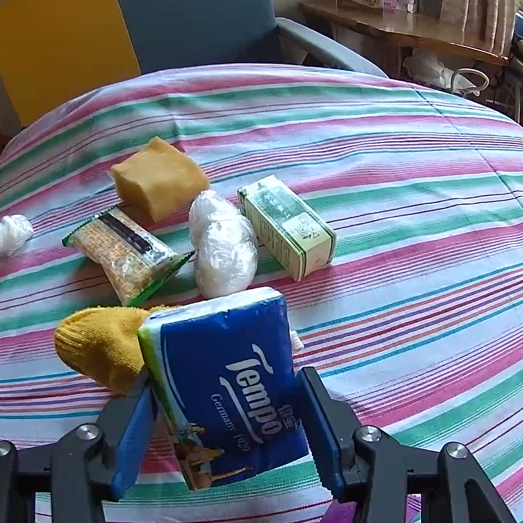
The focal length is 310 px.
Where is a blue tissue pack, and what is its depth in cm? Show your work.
Pixel: (229, 387)
Edges: (158, 404), (296, 375)
Span in the image = √((296 - 158)² + (404 - 375)²) = 141 px
Real span ≈ 4.8 cm
Distance from the camera = focal length · real span / span in the image = 310 · 4.8 / 141 = 10.6 cm
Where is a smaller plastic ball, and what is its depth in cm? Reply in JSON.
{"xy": [2, 236], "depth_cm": 24.4}
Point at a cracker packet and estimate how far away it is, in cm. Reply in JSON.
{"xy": [123, 251], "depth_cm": 20.7}
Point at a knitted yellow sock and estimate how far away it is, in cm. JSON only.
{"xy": [98, 342], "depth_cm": 14.0}
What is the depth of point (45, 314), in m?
0.224
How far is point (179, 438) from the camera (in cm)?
10.1
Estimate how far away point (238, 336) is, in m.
0.099
